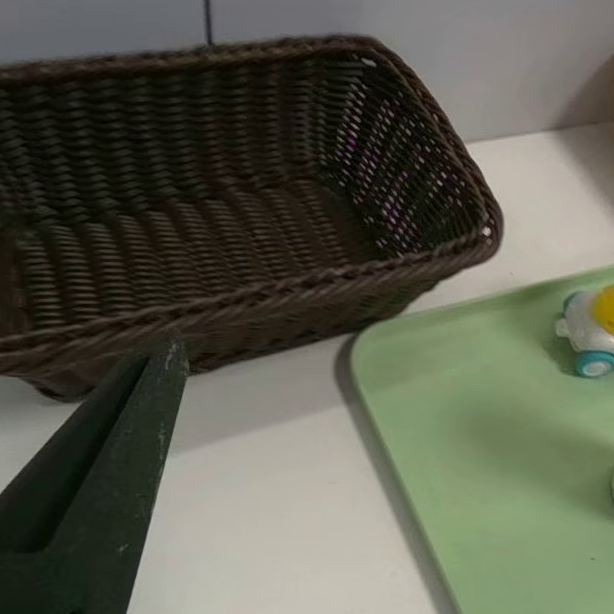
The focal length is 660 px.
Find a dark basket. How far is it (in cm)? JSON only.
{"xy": [220, 192], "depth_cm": 47.4}
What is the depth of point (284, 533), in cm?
35.7
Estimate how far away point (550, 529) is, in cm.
37.7
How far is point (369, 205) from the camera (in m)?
0.473
